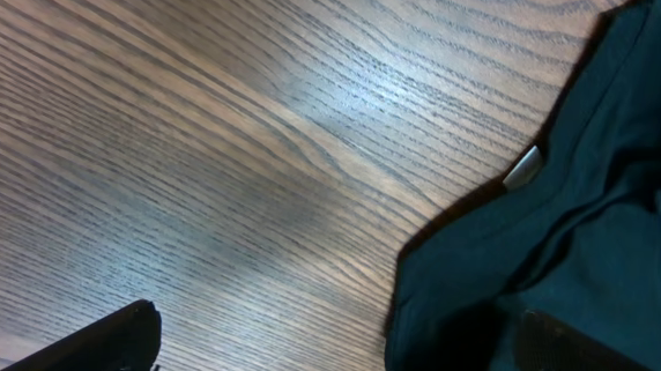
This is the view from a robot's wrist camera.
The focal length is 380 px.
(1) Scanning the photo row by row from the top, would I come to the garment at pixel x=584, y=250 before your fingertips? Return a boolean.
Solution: true
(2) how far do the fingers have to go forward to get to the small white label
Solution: 11.7 centimeters
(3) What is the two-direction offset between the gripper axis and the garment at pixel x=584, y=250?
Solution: right 14.7 centimeters; down 5.9 centimeters
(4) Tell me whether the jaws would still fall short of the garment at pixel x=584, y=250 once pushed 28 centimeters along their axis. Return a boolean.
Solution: false
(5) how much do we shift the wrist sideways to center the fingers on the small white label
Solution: right 10.1 centimeters
